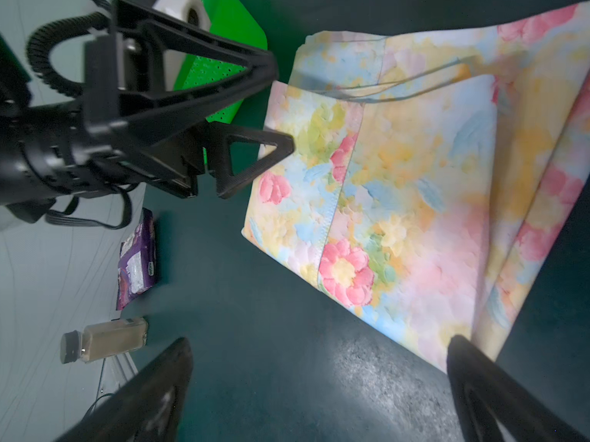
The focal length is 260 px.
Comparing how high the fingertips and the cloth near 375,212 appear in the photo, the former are lower.
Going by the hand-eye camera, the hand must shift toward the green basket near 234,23 up.
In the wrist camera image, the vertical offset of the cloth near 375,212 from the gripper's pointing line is 0.003 m up.
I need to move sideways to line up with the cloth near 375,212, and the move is 0.046 m to the right.
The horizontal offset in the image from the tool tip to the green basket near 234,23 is 0.081 m to the left.
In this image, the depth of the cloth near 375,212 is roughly 0.186 m.
